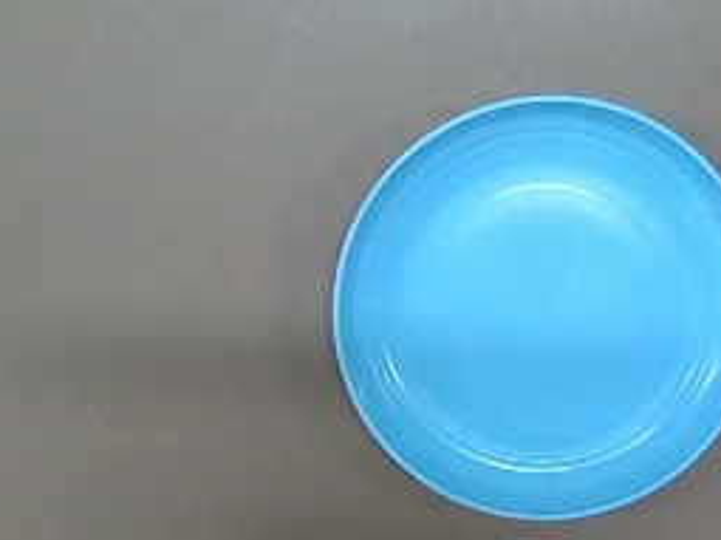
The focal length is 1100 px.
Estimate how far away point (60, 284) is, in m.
0.52
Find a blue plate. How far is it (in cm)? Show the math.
Pixel: (547, 275)
Edges: (548, 97), (548, 518)
Apparent size = 518 − 97 = 421 px
Real size ≈ 19.8 cm
Distance from the camera = focal length × real size ÷ apparent size = 1100 × 19.8 ÷ 421 = 51.7 cm
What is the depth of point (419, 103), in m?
0.50
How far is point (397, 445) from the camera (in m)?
0.52
